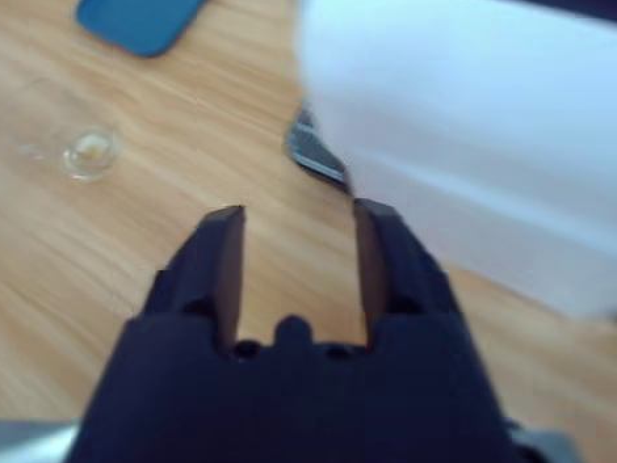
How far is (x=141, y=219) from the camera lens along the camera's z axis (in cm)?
39.5

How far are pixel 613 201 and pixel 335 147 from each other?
13.4cm

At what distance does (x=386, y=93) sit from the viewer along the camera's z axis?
6.40 inches

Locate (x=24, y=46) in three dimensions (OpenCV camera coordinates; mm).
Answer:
(-394, -257, 517)

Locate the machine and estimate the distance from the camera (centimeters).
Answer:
[492, 129], 14.8 centimeters

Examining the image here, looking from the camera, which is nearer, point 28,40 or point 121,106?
point 121,106

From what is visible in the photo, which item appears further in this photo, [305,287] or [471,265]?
[305,287]

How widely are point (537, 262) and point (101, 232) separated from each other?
387 millimetres

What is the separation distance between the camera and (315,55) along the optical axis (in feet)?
0.55

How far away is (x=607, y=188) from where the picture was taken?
0.456ft

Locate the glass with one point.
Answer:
(91, 150)

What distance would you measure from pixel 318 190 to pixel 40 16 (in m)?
0.50

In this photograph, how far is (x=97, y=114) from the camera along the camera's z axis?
45.0 cm

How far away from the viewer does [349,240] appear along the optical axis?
1.127 feet

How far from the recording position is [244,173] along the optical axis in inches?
15.19

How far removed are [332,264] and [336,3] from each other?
22.5 cm

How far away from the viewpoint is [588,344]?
28.6 cm

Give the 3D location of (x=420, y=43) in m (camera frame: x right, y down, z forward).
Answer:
(0.040, -0.068, 0.142)

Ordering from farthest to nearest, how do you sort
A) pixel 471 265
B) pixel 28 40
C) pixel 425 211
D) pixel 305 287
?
pixel 28 40, pixel 305 287, pixel 471 265, pixel 425 211
